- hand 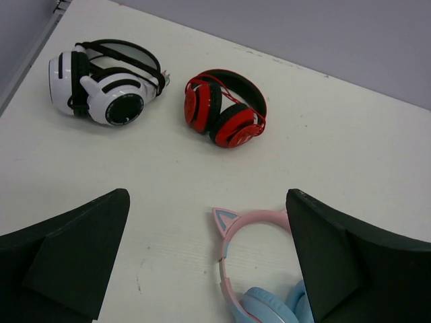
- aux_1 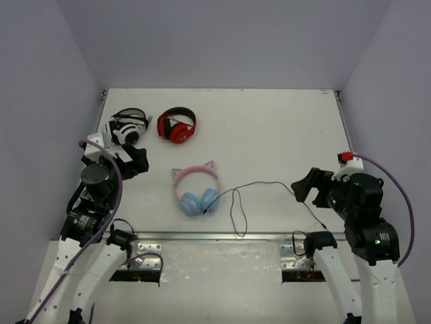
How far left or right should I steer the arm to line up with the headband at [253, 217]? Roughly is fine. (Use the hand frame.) I'd say 7 centimeters to the right.
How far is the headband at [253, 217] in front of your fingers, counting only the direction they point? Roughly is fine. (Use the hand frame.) Around 13 centimeters forward.
